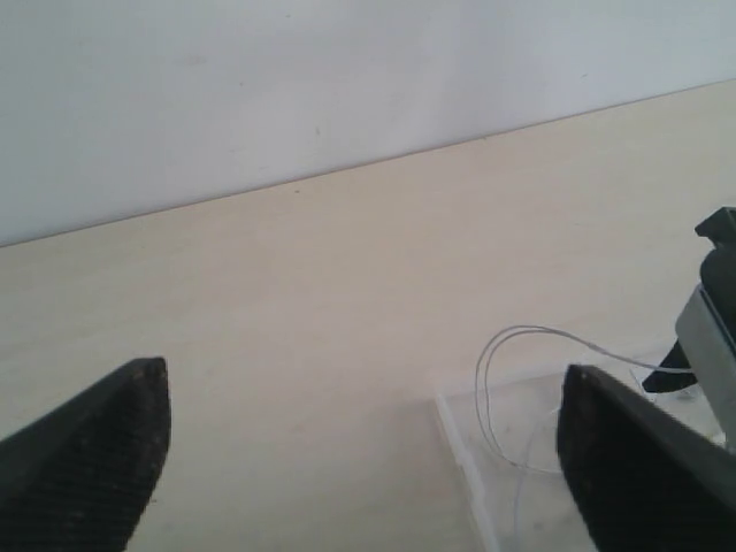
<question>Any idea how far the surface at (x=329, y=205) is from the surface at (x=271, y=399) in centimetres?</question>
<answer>I'd say 17.7 cm.</answer>
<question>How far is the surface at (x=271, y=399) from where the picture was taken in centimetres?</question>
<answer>The camera is 36.2 cm from the surface at (x=271, y=399).</answer>
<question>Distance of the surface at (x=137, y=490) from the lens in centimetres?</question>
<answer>10.5 cm or so.</answer>
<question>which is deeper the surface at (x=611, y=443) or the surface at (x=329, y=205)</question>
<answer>The surface at (x=329, y=205) is further away.</answer>
